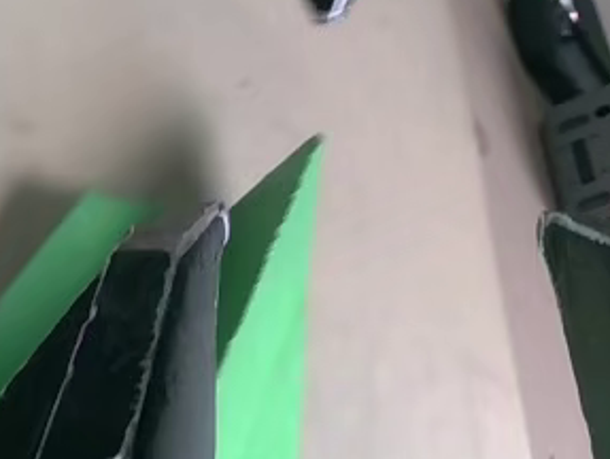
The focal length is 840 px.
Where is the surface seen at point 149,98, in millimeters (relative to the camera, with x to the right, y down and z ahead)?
(-43, -36, 230)

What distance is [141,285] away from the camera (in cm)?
7.6

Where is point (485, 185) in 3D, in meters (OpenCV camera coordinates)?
(0.100, -0.024, 0.458)

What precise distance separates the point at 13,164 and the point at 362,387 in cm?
13.5

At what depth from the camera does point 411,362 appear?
30.4cm

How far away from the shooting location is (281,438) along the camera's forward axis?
7.46 inches

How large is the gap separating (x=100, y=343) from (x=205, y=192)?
0.166 metres

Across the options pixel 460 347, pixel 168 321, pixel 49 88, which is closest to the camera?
pixel 168 321

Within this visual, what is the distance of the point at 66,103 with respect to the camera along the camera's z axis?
0.201 m

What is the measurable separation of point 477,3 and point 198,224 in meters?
0.549

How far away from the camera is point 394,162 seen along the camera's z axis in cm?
35.9

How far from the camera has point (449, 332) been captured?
345mm

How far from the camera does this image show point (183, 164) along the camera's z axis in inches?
9.09

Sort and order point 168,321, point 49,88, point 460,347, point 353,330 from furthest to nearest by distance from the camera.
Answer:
1. point 460,347
2. point 353,330
3. point 49,88
4. point 168,321

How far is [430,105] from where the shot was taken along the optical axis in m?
0.429

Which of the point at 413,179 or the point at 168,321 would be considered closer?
the point at 168,321

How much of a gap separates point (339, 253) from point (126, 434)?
22.5cm

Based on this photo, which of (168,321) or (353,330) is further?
(353,330)

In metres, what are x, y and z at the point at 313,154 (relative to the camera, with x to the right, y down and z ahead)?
(0.002, -0.019, 0.205)

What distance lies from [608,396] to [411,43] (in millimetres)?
371

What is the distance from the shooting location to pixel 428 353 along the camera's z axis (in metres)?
0.319
